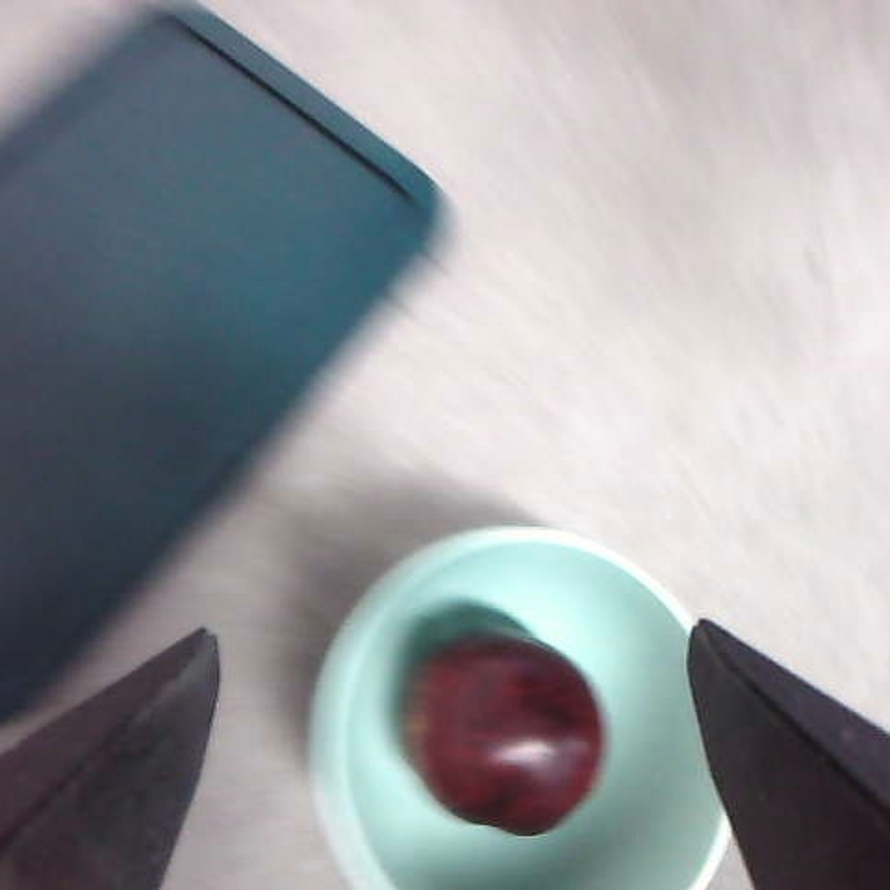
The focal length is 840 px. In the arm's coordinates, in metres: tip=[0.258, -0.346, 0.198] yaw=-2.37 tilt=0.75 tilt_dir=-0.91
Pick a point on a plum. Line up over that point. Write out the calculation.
Plum: at (503, 733)
Going straight down, the gripper lands at: (419, 719)
Offset right in the picture ≈ 0.023 m
Offset up in the picture ≈ -0.005 m
Picture right, in the arm's axes = (cos(yaw), sin(yaw)) = (cos(-2.37), sin(-2.37)) = (-0.717, -0.697)
Picture up, in the arm's axes = (-sin(yaw), cos(yaw)) = (0.697, -0.717)
Move = offset right * picture right + offset up * picture up = 0.023 * (-0.717, -0.697) + (-0.005) * (0.697, -0.717) = (-0.020, -0.012) m
Goal = tip + move = (0.258, -0.346) + (-0.020, -0.012) = (0.238, -0.358) m
Distance to move = sqrt((-0.020)^2 + (-0.012)^2) = 0.023 m
Lined up to begin with (within 0.02 m)? 0.023 >= 0.02, so no
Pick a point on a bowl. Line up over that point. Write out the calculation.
Bowl: at (638, 622)
Going straight down, the gripper lands at: (419, 719)
Offset right in the picture ≈ 0.071 m
Offset up in the picture ≈ 0.030 m
Picture right, in the arm's axes = (cos(yaw), sin(yaw)) = (cos(-2.37), sin(-2.37)) = (-0.717, -0.697)
Picture up, in the arm's axes = (-sin(yaw), cos(yaw)) = (0.697, -0.717)
Move = offset right * picture right + offset up * picture up = 0.071 * (-0.717, -0.697) + 0.030 * (0.697, -0.717) = (-0.030, -0.071) m
Goal = tip + move = (0.258, -0.346) + (-0.030, -0.071) = (0.228, -0.417) m
Distance to move = sqrt((-0.030)^2 + (-0.071)^2) = 0.077 m
Lined up to begin with (within 0.02 m)? 0.077 >= 0.02, so no
